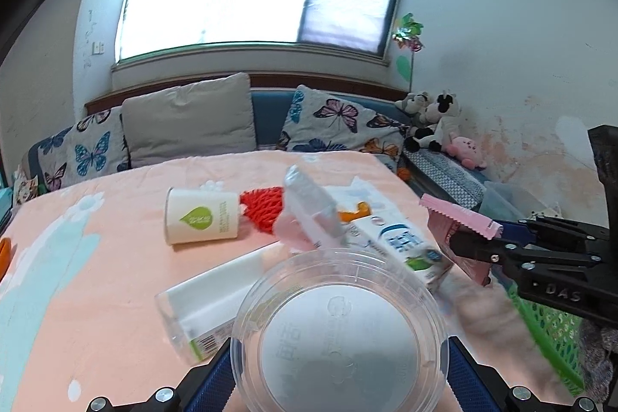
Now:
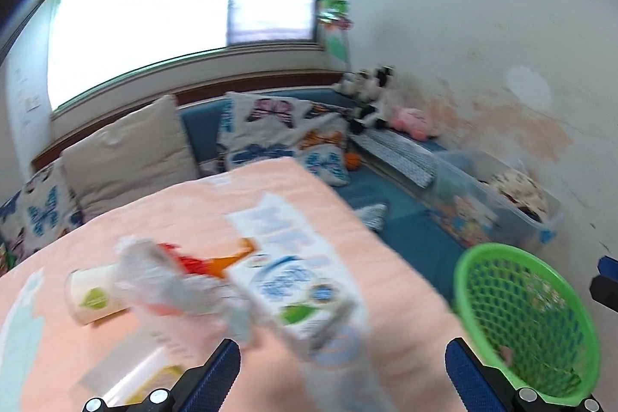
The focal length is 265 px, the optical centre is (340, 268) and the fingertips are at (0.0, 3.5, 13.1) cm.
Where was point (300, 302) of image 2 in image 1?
[420, 257]
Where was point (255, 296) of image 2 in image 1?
[384, 246]
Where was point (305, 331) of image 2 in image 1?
[427, 277]
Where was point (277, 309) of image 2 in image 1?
[404, 257]
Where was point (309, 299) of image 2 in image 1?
[425, 257]
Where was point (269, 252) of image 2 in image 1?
[383, 218]
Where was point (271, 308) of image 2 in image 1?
[400, 256]
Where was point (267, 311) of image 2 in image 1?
[397, 258]
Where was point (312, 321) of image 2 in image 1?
[430, 272]
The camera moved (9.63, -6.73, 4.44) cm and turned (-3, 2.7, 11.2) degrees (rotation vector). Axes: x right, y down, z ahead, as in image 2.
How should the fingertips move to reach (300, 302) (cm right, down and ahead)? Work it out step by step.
In image 1: (420, 257)
Lens distortion: small
Without the rotation = (420, 257) rotated by (3, -2.7, -11.2) degrees = (402, 229)
Parallax in x = 402 - 300 = 102 px
Pixels from centre = 402 - 340 = 62 px
Depth = (focal length × move right - pixels from centre × move ahead) / parallax = (265 × 9.63 - 62 × 4.44) / 102 = (2551.95 - 275.28) / 102 = 2276.67 / 102 = 22.3 cm
Right of the camera = (x - centre x) × depth / focal length = (300 - 340) × 22.3 / 265 = -3.4 cm
Down from the camera = (y - centre y) × depth / focal length = (302 - 268) × 22.3 / 265 = 2.9 cm
From the fingertips = (right, down, depth) - fingertips = (-3.4, 2.9, 22.3) - (0.0, 3.5, 13.1) = (-3.4, -0.6, 9.2) cm
Would the fingertips close on that exact spot? no
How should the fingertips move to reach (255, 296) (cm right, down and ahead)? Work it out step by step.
In image 1: (384, 246)
Lens distortion: small
Without the rotation = (384, 246) rotated by (3, -2.7, -11.2) degrees = (365, 225)
Parallax in x = 365 - 255 = 110 px
Pixels from centre = 365 - 340 = 25 px
Depth = (focal length × move right - pixels from centre × move ahead) / parallax = (265 × 9.63 - 25 × 4.44) / 110 = (2551.95 - 111) / 110 = 2440.95 / 110 = 22.2 cm
Right of the camera ≈ -7.4 cm
Down from the camera ≈ 2.5 cm
From the fingertips = (right, down, depth) - fingertips = (-7.4, 2.5, 22.2) - (0.0, 3.5, 13.1) = (-7.4, -1.0, 9.1) cm
Would the fingertips close on that exact spot? no
